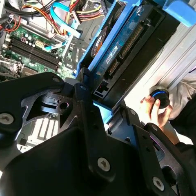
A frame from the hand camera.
Q1. If you measured from the camera, would the disk located at (123, 45) or the motherboard located at (37, 46) be closer?
a: the motherboard
b: the disk
A1. b: the disk

Q2. Give the 3D distance separating the disk located at (123, 45) and the motherboard located at (37, 46).
a: 660 mm
b: 1194 mm
c: 364 mm
d: 2161 mm
A2. c: 364 mm

Q3. I want to know how far the surface at (140, 127) is from the camera.
a: 116 mm
b: 59 mm
A3. a: 116 mm

Q4. Depth estimate for the surface at (29, 17), please.
a: 637 mm
b: 1178 mm
c: 344 mm
A4. c: 344 mm

Q5. Tell me the distance from the viewpoint to the surface at (98, 137).
a: 174 mm
b: 77 mm
c: 115 mm
d: 262 mm
A5. b: 77 mm

Q6. For the log: distance between the surface at (98, 137) and the surface at (37, 84)?
a: 48 mm
b: 21 mm
c: 32 mm
d: 71 mm
A6. a: 48 mm

Q7. Depth to the surface at (187, 28), please.
a: 79 mm
b: 440 mm
c: 139 mm
d: 248 mm
A7. b: 440 mm

Q8. Does the surface at (37, 84) lie beyond 200 mm of the camera?
a: Yes
b: No
A8. b: No

